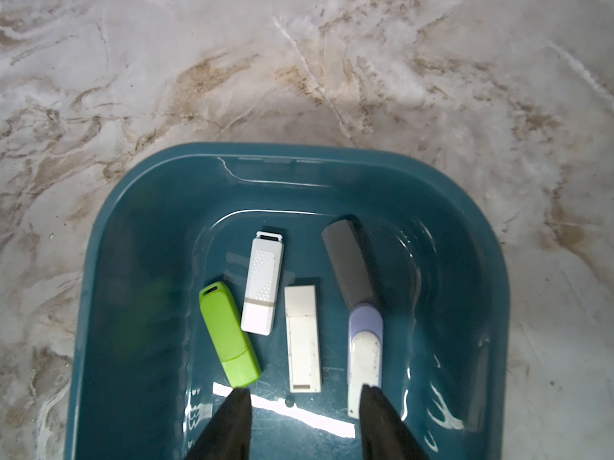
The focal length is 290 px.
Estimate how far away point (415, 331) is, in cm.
15.7
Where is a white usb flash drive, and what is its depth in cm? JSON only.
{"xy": [266, 248], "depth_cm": 16.7}
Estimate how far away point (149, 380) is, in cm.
15.7
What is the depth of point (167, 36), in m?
0.191
